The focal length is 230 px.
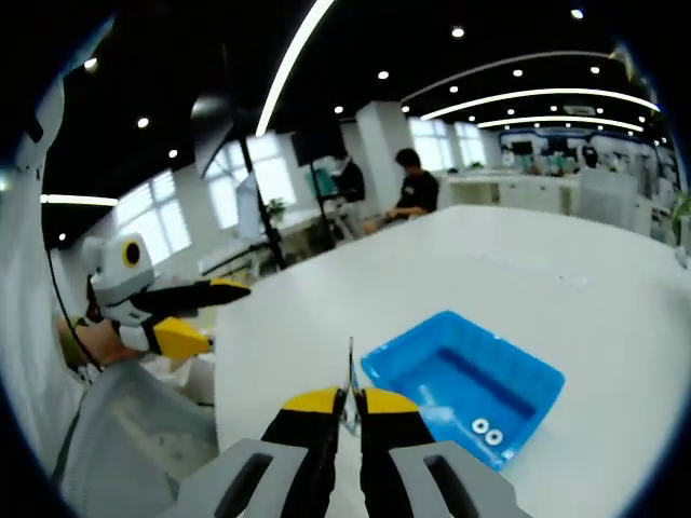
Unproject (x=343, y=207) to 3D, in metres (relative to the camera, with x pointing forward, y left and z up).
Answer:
(2.210, 0.047, 0.677)

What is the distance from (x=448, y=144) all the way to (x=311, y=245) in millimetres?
4596

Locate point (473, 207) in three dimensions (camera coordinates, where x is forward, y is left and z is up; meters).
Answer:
(0.951, -0.601, 0.328)

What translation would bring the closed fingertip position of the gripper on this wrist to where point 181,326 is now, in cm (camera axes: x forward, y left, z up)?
(1.5, 13.3, 2.3)

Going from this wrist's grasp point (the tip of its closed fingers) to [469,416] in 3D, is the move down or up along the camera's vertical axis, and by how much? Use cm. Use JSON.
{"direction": "down", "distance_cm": 7.5}

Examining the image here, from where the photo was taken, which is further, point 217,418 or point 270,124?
point 270,124

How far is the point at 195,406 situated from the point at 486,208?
1.175 metres

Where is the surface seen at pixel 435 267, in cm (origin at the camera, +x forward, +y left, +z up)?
(49.8, -19.9, 2.0)

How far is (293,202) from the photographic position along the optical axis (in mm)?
3931

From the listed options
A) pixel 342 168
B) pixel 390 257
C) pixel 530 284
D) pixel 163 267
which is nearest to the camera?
pixel 530 284

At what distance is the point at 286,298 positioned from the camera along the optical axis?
54.2cm

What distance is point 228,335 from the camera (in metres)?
0.435

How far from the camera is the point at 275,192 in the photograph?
374.7 cm

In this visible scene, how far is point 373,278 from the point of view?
521 millimetres

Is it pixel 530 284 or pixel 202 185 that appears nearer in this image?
pixel 530 284

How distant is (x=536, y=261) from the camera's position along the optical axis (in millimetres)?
386

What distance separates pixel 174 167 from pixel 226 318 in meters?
4.084

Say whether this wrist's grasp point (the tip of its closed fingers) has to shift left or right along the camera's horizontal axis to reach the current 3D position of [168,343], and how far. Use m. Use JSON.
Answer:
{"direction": "left", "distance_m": 0.145}

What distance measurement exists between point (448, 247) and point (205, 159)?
96.2cm

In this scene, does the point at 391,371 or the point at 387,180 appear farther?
the point at 387,180

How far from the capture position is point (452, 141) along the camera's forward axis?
4764 mm

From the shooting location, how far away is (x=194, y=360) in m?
0.647

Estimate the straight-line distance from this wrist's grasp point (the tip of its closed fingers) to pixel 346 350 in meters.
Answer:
0.203

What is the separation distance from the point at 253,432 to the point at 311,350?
159mm

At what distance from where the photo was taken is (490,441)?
0.132 metres

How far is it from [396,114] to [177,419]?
4.360 m

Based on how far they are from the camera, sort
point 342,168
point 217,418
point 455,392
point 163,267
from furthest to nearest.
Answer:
1. point 163,267
2. point 342,168
3. point 217,418
4. point 455,392
